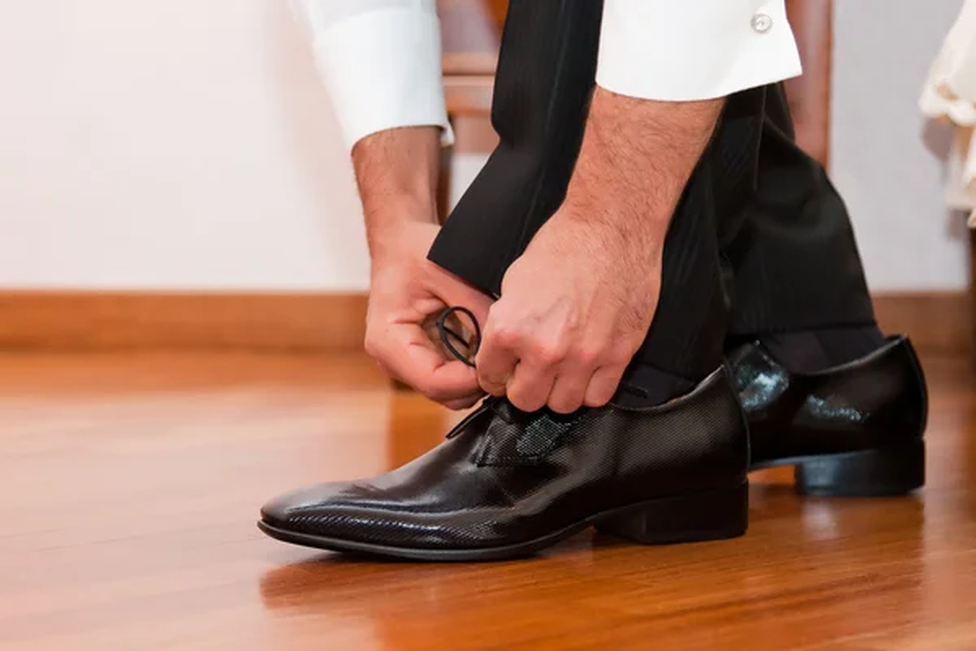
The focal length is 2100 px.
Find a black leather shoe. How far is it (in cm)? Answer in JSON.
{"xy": [542, 482], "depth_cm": 125.1}
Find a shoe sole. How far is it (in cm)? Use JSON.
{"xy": [614, 521], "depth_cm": 130.4}
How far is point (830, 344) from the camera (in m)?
1.520
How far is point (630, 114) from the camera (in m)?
1.213
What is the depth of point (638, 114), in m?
1.212
